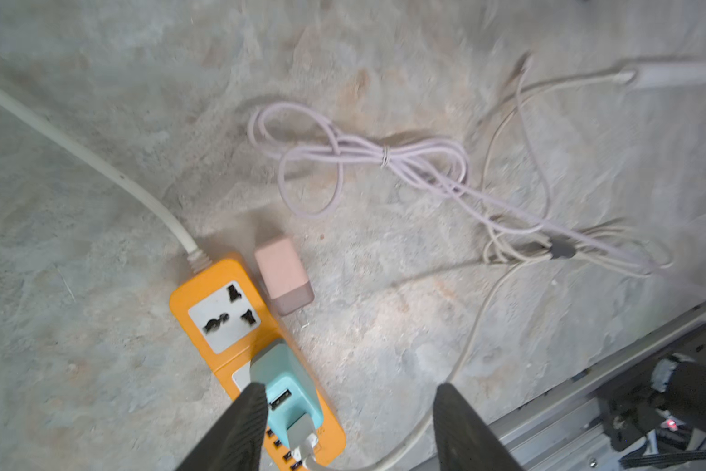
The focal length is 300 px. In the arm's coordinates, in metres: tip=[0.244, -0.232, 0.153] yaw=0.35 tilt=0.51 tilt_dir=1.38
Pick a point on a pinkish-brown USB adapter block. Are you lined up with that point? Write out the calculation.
Pinkish-brown USB adapter block: at (284, 274)
Spot straight below the gripper: (307, 297)
Gap right in the picture ≈ -0.014 m
Gap up in the picture ≈ 0.015 m
Picture right, in the arm's axes = (cos(yaw), sin(yaw)) = (cos(0.35), sin(0.35)) = (0.939, 0.343)
Picture up, in the arm's axes = (-sin(yaw), cos(yaw)) = (-0.343, 0.939)
Move = gap right × picture right + gap up × picture up = -0.014 × (0.939, 0.343) + 0.015 × (-0.343, 0.939) = (-0.018, 0.009) m
Target = tip + move = (0.244, -0.232) + (-0.018, 0.009) = (0.226, -0.223) m
Length of the move = √((-0.018)² + 0.009²) = 0.02012 m
Lined up (within 0.02 m)? 0.02012 ≥ 0.02, so no
